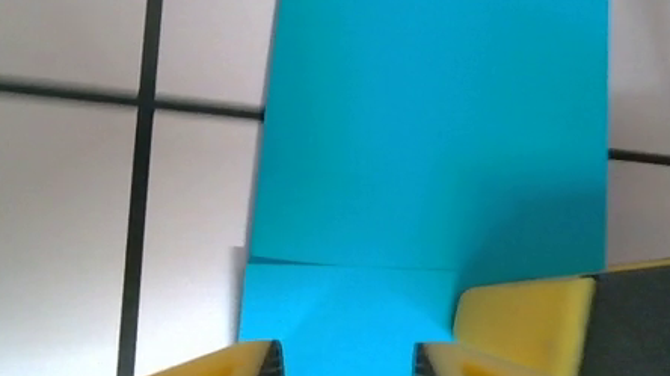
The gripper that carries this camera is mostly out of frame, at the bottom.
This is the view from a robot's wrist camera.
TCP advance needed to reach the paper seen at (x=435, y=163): 0.091 m.
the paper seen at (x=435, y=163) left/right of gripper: Right.
